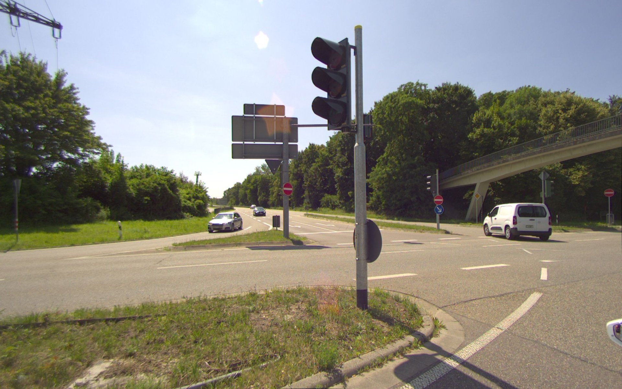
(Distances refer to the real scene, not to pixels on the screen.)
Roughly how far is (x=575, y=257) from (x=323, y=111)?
9.04 meters

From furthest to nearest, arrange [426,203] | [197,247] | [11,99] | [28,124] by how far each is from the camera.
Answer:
[426,203], [11,99], [28,124], [197,247]

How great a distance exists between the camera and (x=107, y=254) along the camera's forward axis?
10780 millimetres

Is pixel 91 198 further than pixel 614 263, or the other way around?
pixel 91 198

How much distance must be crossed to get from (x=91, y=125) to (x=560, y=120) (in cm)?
5067

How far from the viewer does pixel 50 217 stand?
814 inches

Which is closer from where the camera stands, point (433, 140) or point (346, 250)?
point (346, 250)

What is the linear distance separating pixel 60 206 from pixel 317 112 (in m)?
24.8

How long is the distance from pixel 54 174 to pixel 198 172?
61.6 feet

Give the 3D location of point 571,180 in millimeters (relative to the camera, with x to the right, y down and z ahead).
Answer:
(28875, -1746, 35615)

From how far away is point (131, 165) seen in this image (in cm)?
3222

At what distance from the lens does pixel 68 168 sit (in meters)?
23.7

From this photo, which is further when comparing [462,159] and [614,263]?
[462,159]

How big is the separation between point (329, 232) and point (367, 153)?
40.5m

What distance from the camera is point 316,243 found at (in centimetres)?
1362

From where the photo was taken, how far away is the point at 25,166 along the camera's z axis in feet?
81.3

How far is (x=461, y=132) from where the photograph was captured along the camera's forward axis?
4550 cm

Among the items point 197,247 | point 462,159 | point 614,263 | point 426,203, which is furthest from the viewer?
point 462,159

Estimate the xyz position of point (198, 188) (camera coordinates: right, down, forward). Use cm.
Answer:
(-1424, -94, 3942)

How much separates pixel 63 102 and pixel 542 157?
37.9 m

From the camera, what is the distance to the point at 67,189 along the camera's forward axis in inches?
855

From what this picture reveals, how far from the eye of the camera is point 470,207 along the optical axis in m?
37.5

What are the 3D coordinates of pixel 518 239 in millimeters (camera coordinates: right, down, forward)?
(9650, 1899, 14994)
